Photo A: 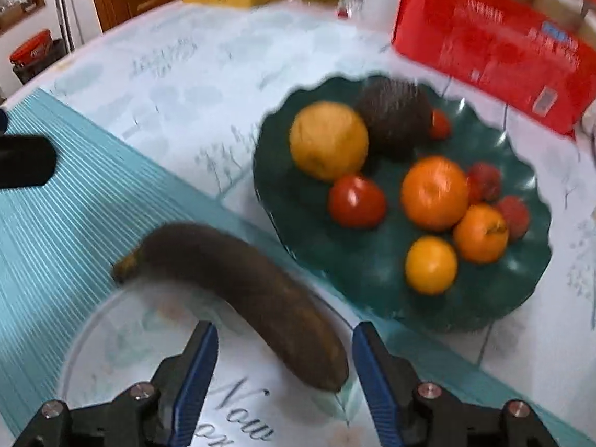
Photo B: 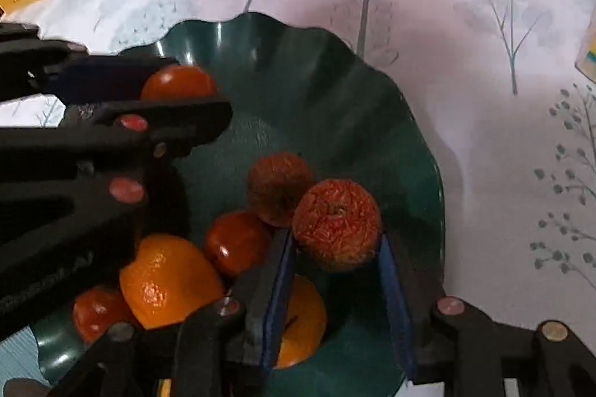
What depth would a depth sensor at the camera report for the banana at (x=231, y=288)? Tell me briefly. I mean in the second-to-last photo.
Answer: It's roughly 16.3 cm from the lens.
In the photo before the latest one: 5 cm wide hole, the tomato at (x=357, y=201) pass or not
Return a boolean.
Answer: true
